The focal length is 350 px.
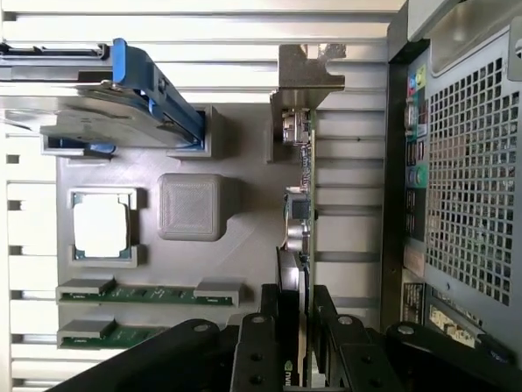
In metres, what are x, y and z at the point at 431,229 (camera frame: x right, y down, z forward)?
(0.111, 0.022, 0.222)

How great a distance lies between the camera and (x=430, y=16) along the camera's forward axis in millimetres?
198

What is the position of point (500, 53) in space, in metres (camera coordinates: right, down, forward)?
(0.108, -0.064, 0.153)

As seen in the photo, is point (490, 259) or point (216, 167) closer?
point (490, 259)

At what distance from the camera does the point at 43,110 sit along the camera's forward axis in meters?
0.167

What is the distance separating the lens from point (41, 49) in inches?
5.38

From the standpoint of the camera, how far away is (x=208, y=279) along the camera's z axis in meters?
0.289

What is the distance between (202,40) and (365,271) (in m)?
0.239

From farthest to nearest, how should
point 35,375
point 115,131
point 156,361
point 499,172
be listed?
point 35,375 → point 115,131 → point 499,172 → point 156,361

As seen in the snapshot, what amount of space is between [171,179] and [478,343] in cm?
16.4

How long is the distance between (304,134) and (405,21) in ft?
0.488

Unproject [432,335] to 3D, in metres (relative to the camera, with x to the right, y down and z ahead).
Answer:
(0.050, 0.041, 0.098)

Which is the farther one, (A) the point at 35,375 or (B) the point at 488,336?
(A) the point at 35,375

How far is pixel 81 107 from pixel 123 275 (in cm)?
17.4

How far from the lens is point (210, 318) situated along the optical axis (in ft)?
0.932

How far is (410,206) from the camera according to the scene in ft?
0.845

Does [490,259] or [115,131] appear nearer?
[490,259]

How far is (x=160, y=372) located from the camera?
0.087m

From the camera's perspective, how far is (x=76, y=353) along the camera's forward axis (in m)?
0.303

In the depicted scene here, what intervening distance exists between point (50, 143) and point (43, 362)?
7.82 inches

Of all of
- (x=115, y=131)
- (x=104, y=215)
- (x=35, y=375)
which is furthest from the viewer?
(x=35, y=375)

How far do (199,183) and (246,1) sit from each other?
212 millimetres

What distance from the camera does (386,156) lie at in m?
0.270
